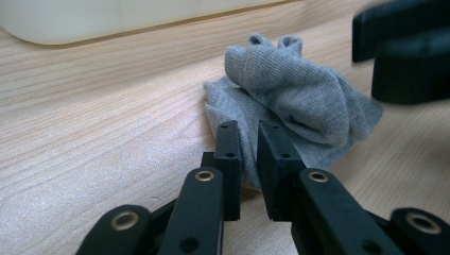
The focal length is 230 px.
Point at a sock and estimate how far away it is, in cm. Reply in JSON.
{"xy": [297, 96], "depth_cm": 9.8}
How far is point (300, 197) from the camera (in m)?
0.065
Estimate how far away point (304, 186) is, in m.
0.063
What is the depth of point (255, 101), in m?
0.115
